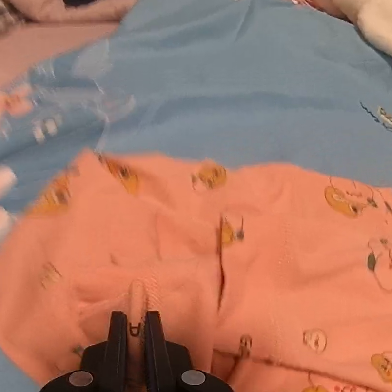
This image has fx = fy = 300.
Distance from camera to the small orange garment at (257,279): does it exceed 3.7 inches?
Yes
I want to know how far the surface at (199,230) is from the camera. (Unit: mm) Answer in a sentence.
Looking through the camera, the surface at (199,230) is about 172 millimetres away.
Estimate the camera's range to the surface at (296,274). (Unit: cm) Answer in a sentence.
The surface at (296,274) has a depth from the camera of 14.9 centimetres.
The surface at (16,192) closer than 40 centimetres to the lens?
Yes
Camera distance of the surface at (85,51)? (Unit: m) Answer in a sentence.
The z-distance from the camera to the surface at (85,51) is 0.376 metres.
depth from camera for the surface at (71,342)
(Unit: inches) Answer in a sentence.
The distance from the camera to the surface at (71,342) is 4.6 inches.
